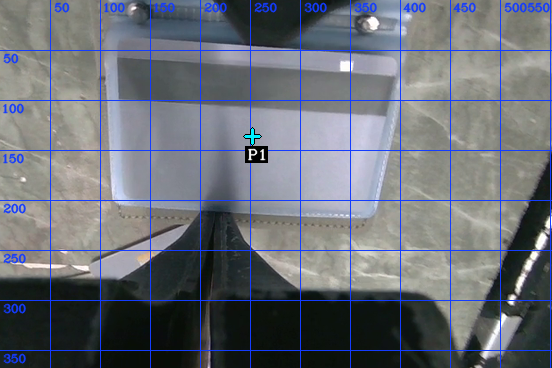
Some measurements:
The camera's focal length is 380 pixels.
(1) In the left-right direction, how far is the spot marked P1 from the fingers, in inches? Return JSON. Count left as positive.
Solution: {"left_in": -0.5}
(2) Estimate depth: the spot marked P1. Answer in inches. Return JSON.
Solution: {"value_in": 5.0}
